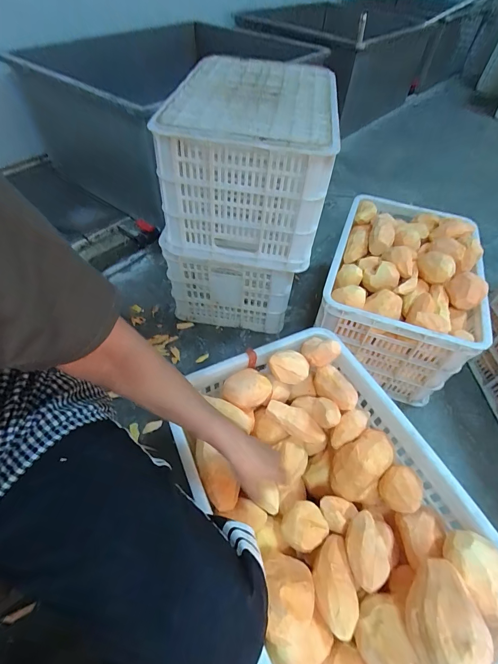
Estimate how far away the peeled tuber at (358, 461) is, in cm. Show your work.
Edges: (381, 431), (337, 495)
Physical size ≈ 13.7 cm
Size in pixels = √((381 - 337)² + (495 - 431)²) = 78 px
Focal length ≈ 320 px
Depth = focal length · physical size / size in pixels = 320 · 13.7 / 78 = 56.2 cm
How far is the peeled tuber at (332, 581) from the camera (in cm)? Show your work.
Edges: (326, 538), (348, 641)
Physical size ≈ 15.4 cm
Size in pixels = √((348 - 326)² + (641 - 538)²) = 105 px
Depth = focal length · physical size / size in pixels = 320 · 15.4 / 105 = 46.9 cm
